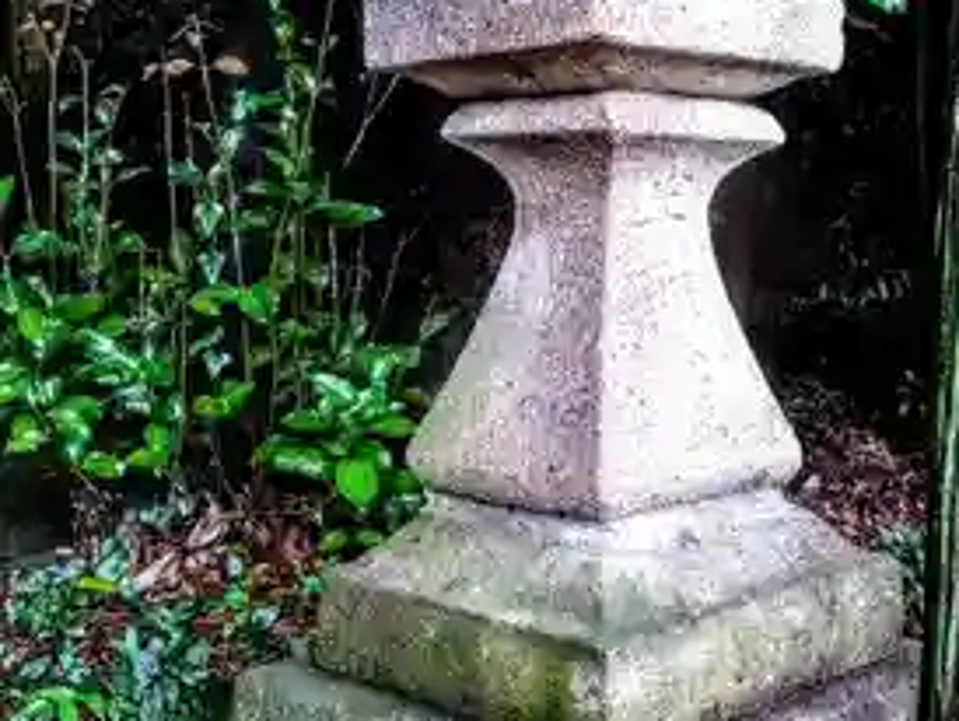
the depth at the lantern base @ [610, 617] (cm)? 237 centimeters.
